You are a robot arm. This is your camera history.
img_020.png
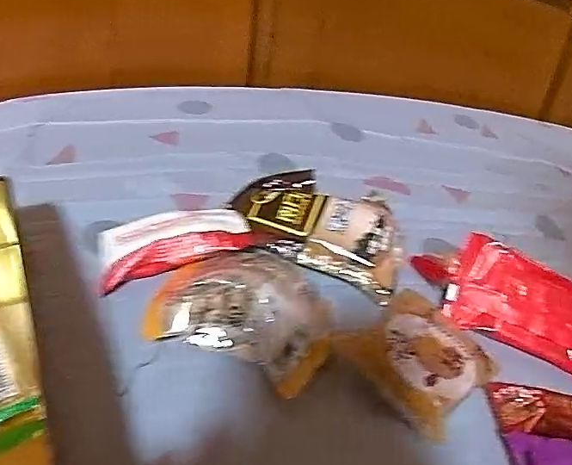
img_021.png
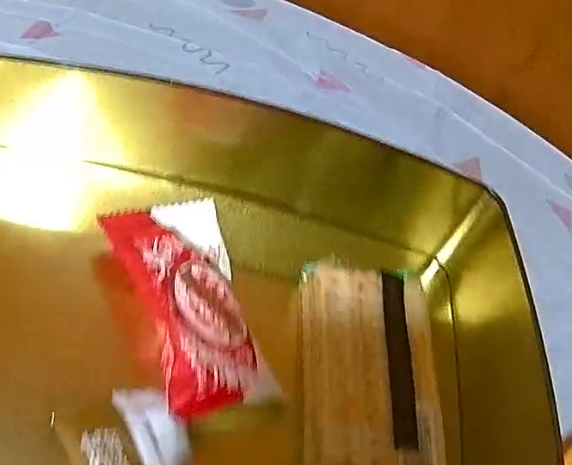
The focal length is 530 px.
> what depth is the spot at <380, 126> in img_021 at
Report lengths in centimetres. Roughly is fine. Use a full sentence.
As far as I can tell, the spot at <380, 126> in img_021 is 32 centimeters from the camera.
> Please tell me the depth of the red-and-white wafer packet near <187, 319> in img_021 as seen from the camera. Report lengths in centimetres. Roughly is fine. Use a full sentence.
The distance from the camera to the red-and-white wafer packet near <187, 319> in img_021 is 17 centimeters.
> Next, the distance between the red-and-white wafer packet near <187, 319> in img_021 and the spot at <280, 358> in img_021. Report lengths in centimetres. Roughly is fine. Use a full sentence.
The real-world distance between the red-and-white wafer packet near <187, 319> in img_021 and the spot at <280, 358> in img_021 is approximately 4 centimeters.
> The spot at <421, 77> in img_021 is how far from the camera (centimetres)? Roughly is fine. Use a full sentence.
Relative to the camera, the spot at <421, 77> in img_021 sits at a depth of 39 centimeters.
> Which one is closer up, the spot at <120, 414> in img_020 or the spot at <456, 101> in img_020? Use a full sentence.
Checking the spot at <120, 414> in img_020 against the spot at <456, 101> in img_020, the one with less depth is the spot at <120, 414> in img_020.
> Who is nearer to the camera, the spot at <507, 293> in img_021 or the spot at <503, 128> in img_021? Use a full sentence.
From the camera's viewpoint, the closer of the spot at <507, 293> in img_021 and the spot at <503, 128> in img_021 is the spot at <507, 293> in img_021.
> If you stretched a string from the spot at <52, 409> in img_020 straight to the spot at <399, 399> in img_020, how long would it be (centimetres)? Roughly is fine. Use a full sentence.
The straight-line distance between the spot at <52, 409> in img_020 and the spot at <399, 399> in img_020 is 16 centimeters.
